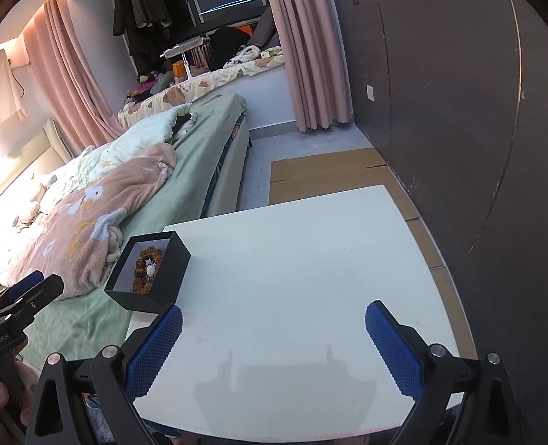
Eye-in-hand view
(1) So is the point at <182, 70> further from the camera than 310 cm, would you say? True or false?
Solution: False
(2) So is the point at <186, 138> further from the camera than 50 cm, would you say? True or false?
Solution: True
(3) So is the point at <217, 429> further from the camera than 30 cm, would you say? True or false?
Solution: False
